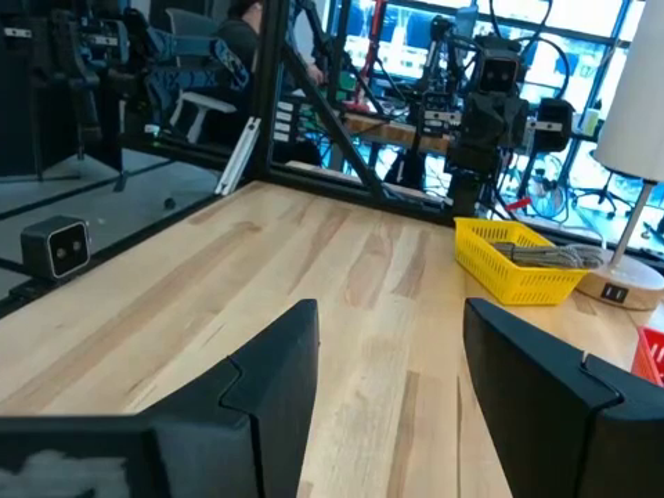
front-most of the spot at pixel (x=208, y=353), the spot at pixel (x=412, y=220) = the spot at pixel (x=208, y=353)
the spot at pixel (x=527, y=370) range from camera = 8 cm
depth at the spot at pixel (x=180, y=125) = 84 cm
3D distance between the spot at pixel (x=215, y=60) and the spot at pixel (x=208, y=353) = 57 cm
far object the spot at pixel (x=215, y=60) vs the spot at pixel (x=198, y=364) = the spot at pixel (x=215, y=60)
camera-to-spot at pixel (x=343, y=252) distance = 58 cm
the spot at pixel (x=180, y=125)–the spot at pixel (x=343, y=252) distance = 45 cm
